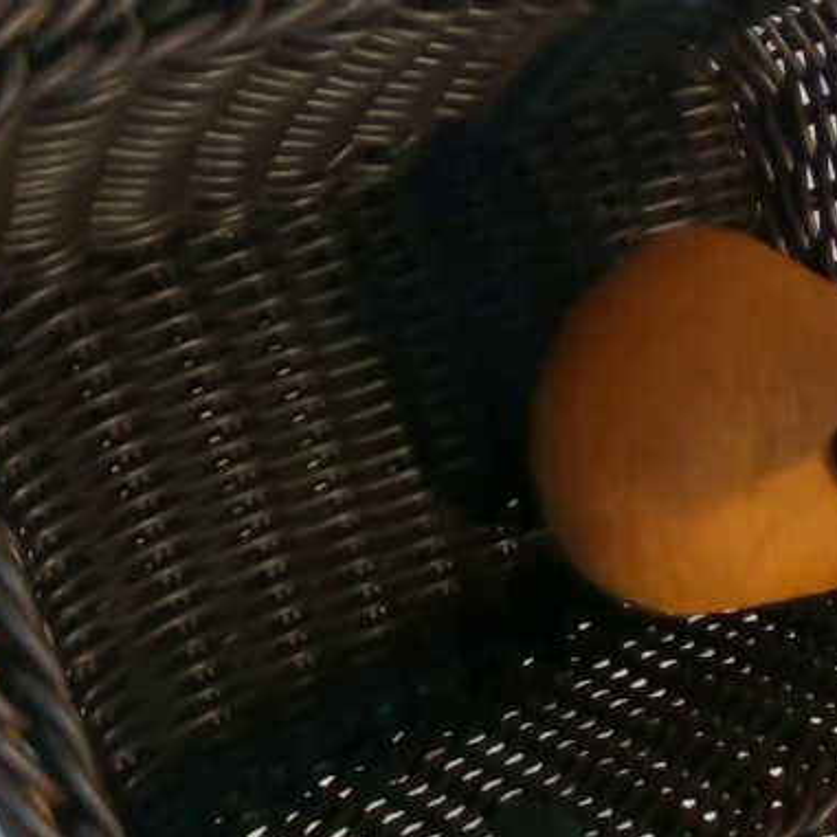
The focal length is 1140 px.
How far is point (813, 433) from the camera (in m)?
0.162
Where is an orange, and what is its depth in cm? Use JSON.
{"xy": [708, 440], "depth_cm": 16.6}
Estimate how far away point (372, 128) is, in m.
0.177
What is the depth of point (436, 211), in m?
0.193
